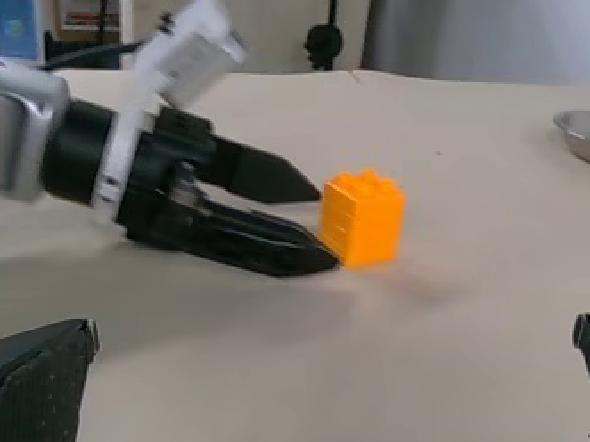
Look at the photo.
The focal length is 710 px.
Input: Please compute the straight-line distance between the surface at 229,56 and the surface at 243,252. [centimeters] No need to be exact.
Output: Around 9 centimeters.
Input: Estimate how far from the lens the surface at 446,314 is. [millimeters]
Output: Depth: 336 millimeters.
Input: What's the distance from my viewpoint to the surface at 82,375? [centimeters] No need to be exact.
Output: The surface at 82,375 sits about 10 centimeters away.
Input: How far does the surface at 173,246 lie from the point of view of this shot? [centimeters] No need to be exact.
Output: Looks like 37 centimeters.
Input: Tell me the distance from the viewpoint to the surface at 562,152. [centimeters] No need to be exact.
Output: 62 centimeters from the camera.
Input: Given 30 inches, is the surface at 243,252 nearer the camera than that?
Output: Yes.
